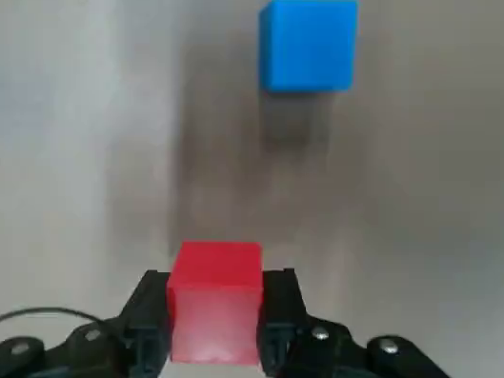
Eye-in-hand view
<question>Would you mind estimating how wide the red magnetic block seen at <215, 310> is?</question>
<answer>about 0.03 m</answer>
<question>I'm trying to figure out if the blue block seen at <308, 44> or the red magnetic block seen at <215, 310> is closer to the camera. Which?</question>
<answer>the red magnetic block</answer>
